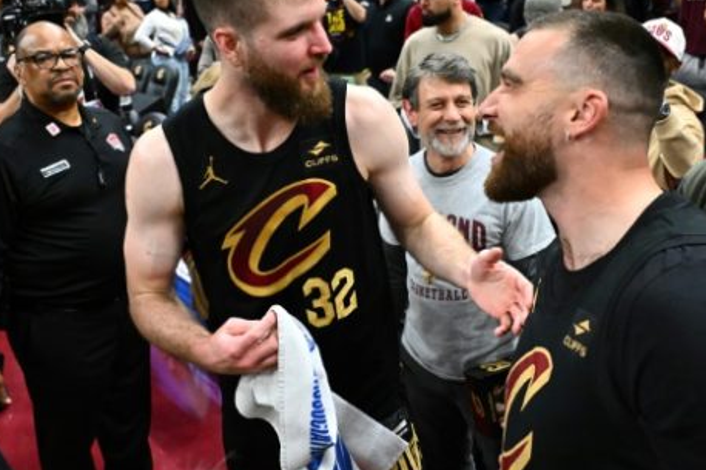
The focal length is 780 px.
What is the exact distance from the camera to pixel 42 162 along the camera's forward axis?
9.54 feet

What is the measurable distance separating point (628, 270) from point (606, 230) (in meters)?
0.16

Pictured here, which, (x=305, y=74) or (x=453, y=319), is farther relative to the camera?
(x=453, y=319)

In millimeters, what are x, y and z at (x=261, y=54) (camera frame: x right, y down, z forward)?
(-233, -461, 1989)

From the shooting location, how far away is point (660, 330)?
3.80ft

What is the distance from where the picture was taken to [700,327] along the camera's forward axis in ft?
3.67

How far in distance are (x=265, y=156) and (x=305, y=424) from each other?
68 centimetres

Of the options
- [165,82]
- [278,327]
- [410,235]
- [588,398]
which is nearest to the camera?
[588,398]

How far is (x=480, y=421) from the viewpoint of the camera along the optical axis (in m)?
2.44

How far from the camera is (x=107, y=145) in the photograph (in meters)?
3.09

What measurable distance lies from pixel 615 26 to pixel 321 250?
3.16ft

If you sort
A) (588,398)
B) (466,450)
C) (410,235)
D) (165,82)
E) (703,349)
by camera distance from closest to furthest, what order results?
(703,349)
(588,398)
(410,235)
(466,450)
(165,82)

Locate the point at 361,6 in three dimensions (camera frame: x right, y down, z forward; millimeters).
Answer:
(66, -1782, 6014)

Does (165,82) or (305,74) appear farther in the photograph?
(165,82)

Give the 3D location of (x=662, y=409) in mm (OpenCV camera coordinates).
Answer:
(457, 257, 1145)

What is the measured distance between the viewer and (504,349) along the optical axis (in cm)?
267

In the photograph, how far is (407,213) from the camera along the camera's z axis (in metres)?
2.26

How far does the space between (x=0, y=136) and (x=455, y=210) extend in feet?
5.43

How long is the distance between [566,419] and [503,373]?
0.92 m

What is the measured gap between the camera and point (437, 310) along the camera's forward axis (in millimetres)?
2689

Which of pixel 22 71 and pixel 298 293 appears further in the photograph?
pixel 22 71

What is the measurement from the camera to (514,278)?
190cm

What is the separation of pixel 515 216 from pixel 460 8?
2.49m
